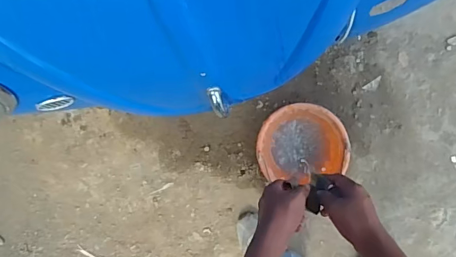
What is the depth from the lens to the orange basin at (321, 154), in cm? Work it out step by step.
Edge pixels: (255, 144), (350, 144)
Real size parallel to the image plane ~ 25.9 cm
Size in pixels = 350 - 255 = 95 px
Focal length ~ 410 px
Depth = focal length * real size / size in pixels = 410 * 25.9 / 95 = 111.8 cm
